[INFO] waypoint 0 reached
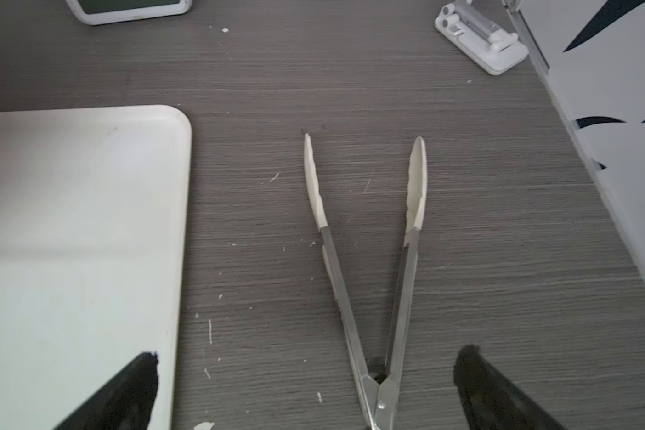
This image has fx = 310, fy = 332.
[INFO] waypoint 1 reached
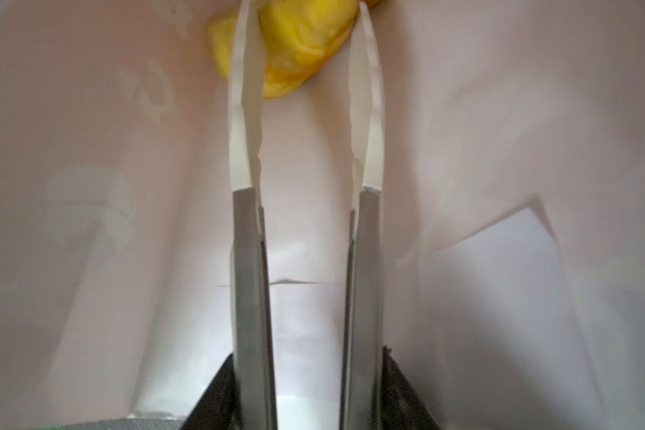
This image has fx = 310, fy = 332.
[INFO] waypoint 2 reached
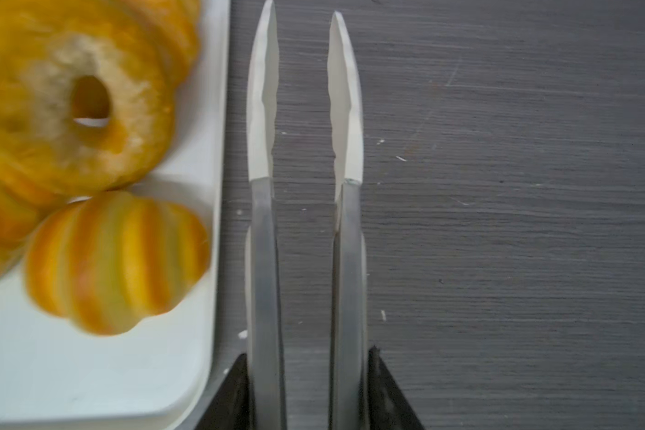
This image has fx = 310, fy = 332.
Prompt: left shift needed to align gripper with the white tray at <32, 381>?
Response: yes

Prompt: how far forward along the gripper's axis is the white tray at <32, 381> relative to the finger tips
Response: 4.7 cm

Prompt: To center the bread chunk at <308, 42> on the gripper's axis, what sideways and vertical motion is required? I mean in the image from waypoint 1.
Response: right by 0.1 cm, then up by 8.2 cm

